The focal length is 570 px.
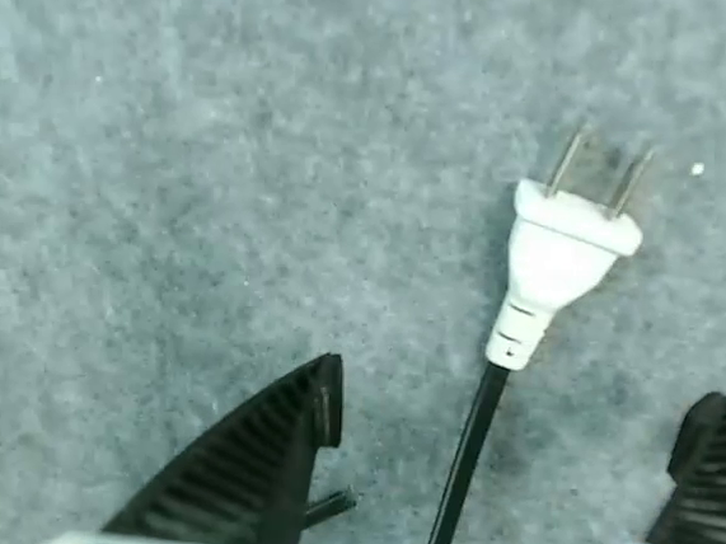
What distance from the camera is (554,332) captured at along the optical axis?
12.4 centimetres

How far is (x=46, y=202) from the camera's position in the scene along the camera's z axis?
0.454 ft

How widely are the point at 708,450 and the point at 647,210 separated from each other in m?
0.045

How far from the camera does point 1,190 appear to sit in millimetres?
139

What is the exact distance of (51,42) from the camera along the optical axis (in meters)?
0.123

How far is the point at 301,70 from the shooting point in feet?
0.373

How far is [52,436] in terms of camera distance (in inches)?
6.58

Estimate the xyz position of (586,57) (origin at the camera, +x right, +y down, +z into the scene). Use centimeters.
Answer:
(4.1, -3.9, 10.3)

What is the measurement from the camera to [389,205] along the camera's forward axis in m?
0.120

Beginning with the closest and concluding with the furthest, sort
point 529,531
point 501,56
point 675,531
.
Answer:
1. point 675,531
2. point 501,56
3. point 529,531

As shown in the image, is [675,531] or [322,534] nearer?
[675,531]

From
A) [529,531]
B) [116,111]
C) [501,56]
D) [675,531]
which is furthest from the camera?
[529,531]

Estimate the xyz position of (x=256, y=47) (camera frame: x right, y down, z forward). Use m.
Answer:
(-0.021, -0.044, 0.114)

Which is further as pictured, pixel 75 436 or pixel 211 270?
pixel 75 436

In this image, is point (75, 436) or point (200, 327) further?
point (75, 436)

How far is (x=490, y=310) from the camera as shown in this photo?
0.411 feet

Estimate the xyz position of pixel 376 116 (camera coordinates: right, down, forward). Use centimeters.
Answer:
(0.3, -3.1, 11.4)

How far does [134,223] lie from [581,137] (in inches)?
3.92

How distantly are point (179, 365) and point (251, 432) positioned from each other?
0.182 ft

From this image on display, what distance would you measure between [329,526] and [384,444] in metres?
0.034

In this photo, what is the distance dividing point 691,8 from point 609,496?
0.108 meters

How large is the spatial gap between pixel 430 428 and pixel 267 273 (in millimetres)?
54

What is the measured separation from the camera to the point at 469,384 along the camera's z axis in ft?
0.436
